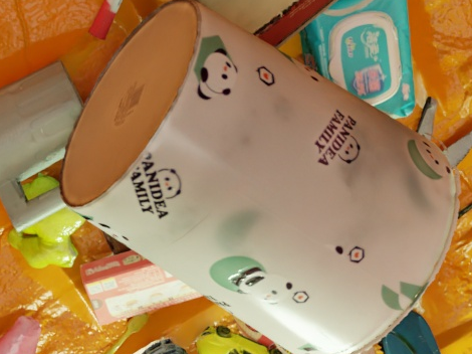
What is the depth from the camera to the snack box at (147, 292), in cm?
91.3
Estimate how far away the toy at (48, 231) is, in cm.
87.5
